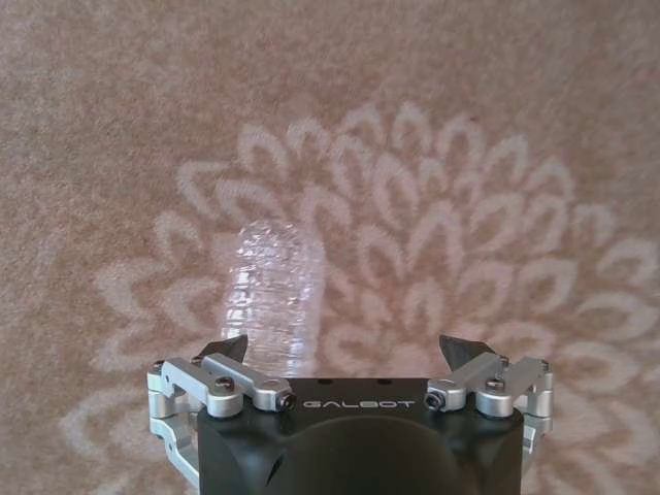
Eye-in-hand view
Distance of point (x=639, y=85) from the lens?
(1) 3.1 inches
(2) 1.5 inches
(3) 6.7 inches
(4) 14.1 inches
(4)
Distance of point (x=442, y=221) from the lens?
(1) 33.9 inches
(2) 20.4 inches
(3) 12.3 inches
(3)
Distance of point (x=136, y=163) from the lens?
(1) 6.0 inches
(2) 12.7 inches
(2)
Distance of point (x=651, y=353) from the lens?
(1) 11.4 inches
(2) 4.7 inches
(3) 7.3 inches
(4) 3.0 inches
(1)
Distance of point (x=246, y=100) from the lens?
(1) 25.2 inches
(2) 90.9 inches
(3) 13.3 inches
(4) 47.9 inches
(3)
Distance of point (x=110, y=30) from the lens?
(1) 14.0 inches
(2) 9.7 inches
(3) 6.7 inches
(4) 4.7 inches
(1)
